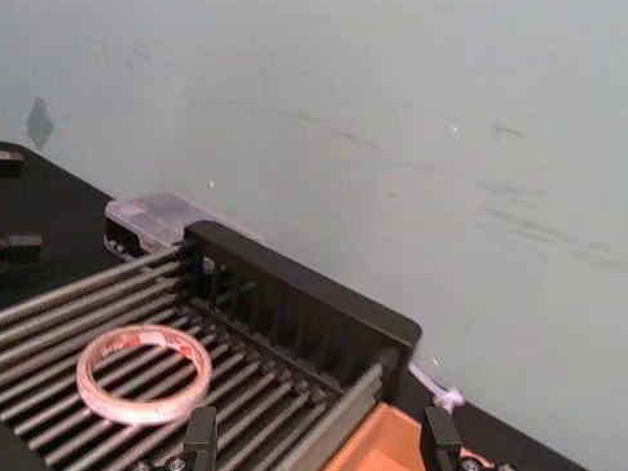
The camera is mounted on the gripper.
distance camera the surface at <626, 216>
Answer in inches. 14 inches
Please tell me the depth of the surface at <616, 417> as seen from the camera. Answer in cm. 37 centimeters
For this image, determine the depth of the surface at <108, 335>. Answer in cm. 38 centimeters
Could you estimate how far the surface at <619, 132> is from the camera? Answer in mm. 335 millimeters
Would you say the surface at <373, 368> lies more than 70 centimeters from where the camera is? no
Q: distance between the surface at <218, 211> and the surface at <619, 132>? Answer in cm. 38 centimeters
